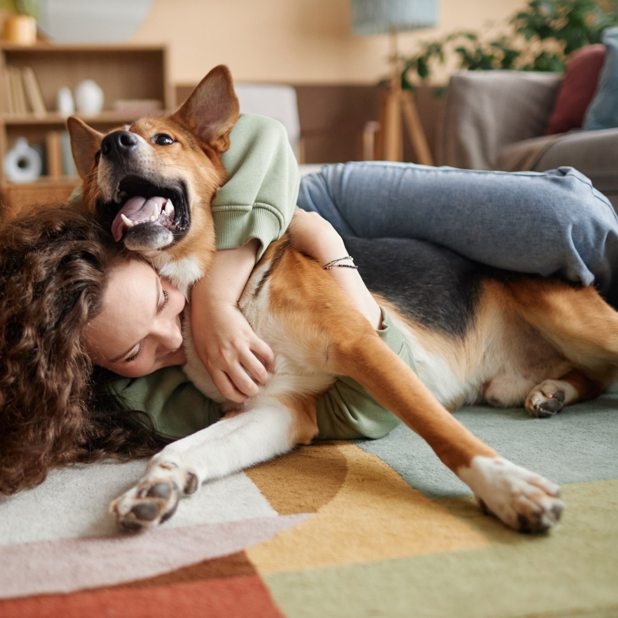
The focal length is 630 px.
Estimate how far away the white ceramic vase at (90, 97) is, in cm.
519.5
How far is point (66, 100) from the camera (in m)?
5.22
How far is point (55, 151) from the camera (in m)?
5.21
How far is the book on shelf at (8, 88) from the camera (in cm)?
511.3
